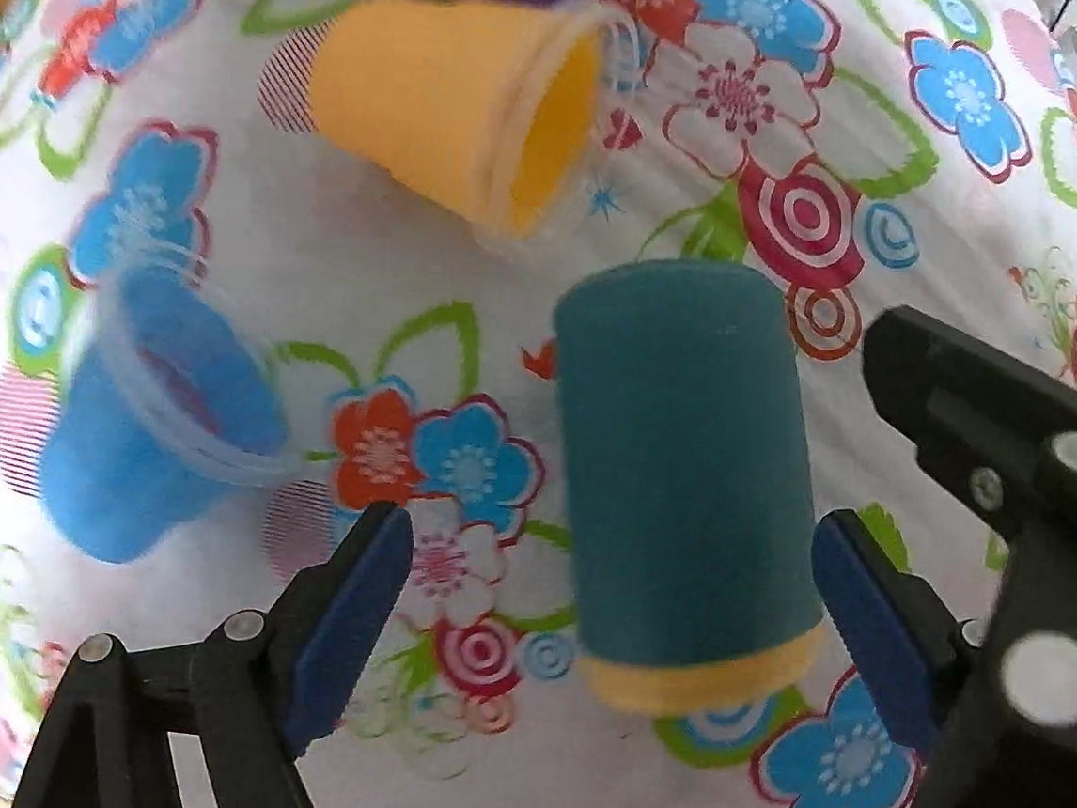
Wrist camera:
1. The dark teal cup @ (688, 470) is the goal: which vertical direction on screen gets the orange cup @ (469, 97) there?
down
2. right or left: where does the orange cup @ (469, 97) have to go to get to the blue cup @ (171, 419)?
left
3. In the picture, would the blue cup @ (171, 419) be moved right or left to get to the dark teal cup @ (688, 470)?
right
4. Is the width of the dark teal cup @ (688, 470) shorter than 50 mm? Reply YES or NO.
NO
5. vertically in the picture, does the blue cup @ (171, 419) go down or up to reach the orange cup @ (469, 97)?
up
